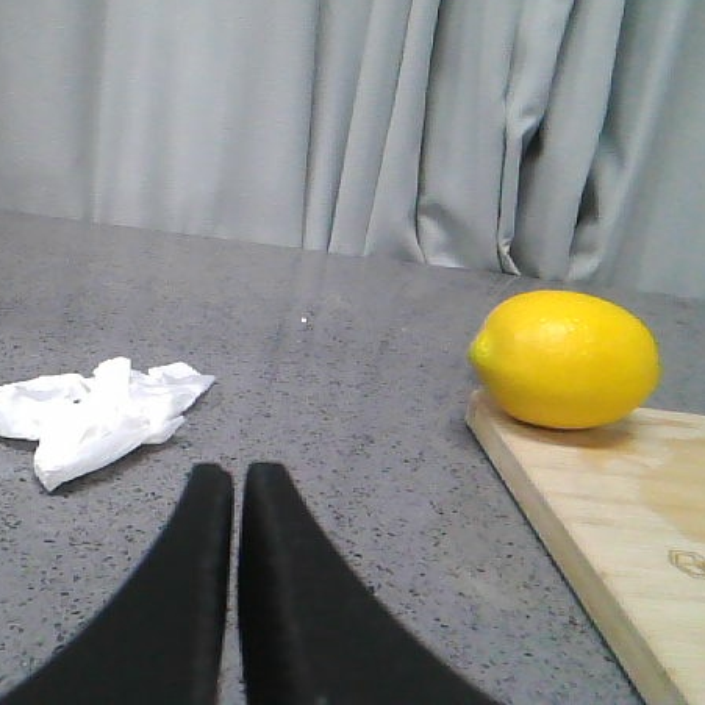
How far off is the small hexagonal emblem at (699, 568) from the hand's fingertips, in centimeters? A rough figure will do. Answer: About 23 centimeters.
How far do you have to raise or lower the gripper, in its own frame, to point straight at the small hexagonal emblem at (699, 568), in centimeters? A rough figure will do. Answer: 11 centimeters down.
